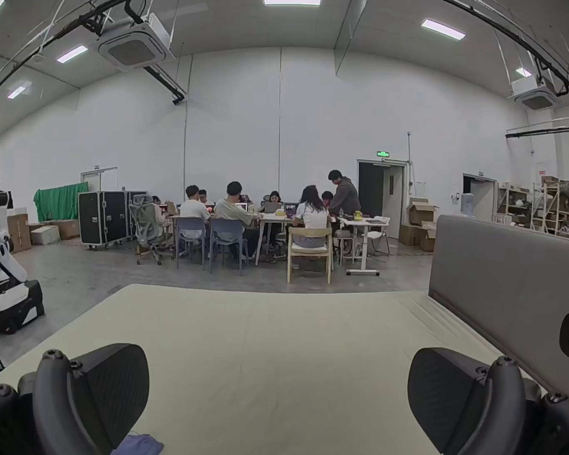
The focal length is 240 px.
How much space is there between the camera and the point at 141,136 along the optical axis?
5.797 meters

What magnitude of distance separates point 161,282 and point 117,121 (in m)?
6.191

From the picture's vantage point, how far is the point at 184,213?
10.764 feet

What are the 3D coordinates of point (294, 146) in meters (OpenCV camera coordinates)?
(0.273, -2.103, 5.905)

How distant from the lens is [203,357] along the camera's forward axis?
741mm

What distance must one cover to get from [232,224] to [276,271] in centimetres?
95.8

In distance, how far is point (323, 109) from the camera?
5791mm

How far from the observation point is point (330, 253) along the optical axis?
2.969m

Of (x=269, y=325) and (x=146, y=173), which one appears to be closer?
(x=269, y=325)

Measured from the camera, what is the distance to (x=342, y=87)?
18.727ft

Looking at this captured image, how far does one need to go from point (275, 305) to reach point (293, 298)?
0.136m

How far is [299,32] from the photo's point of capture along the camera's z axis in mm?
4839

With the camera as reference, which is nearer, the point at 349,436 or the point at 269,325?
the point at 349,436

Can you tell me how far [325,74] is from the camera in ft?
18.561

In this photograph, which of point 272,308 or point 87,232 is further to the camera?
point 87,232

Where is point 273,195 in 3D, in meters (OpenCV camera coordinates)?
(-0.223, -0.676, 4.881)

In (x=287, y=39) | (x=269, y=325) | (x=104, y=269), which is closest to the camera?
(x=269, y=325)

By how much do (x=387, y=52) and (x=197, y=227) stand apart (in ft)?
23.086

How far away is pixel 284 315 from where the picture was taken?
1102mm

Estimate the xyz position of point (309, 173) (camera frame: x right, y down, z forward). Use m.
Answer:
(0.645, -1.399, 5.993)

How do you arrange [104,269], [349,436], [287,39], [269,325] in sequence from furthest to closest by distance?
[287,39], [104,269], [269,325], [349,436]

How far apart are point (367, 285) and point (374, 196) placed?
4.542 m

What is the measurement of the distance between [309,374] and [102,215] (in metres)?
5.248
